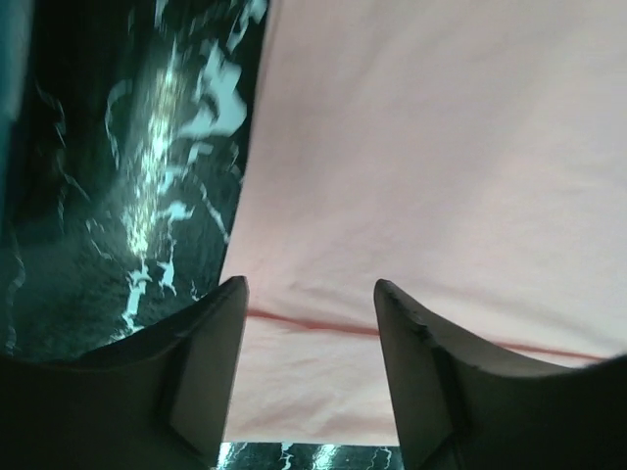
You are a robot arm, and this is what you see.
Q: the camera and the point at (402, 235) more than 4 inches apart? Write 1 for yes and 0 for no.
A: 1
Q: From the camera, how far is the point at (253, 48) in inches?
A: 7 inches
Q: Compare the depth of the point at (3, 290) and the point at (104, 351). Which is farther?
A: the point at (3, 290)
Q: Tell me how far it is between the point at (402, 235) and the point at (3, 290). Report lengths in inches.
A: 9 inches
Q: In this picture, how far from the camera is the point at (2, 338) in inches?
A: 9 inches
